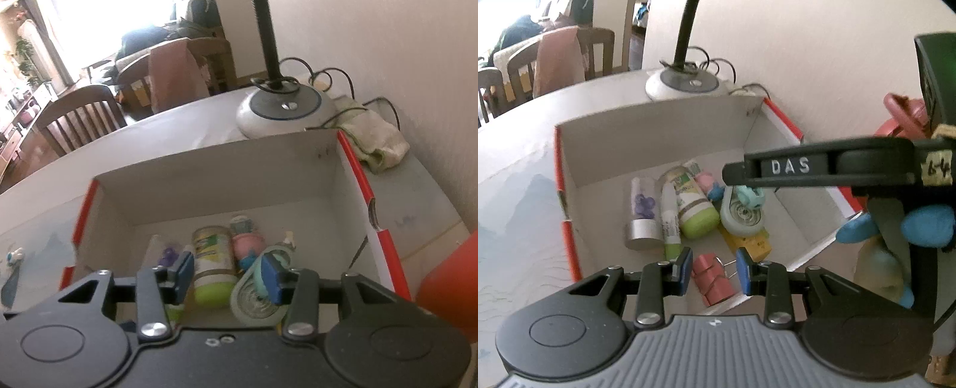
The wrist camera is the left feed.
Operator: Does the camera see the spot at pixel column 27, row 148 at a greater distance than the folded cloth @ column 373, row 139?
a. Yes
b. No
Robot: a
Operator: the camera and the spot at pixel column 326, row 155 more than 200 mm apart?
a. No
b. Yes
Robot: b
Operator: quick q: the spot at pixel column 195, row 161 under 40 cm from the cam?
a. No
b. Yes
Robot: b
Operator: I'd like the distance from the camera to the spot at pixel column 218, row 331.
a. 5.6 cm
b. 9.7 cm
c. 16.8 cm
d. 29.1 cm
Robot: a
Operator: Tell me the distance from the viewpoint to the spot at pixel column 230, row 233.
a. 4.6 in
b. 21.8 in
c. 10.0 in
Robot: c
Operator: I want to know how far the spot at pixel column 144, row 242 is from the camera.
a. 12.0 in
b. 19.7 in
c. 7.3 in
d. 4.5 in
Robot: a
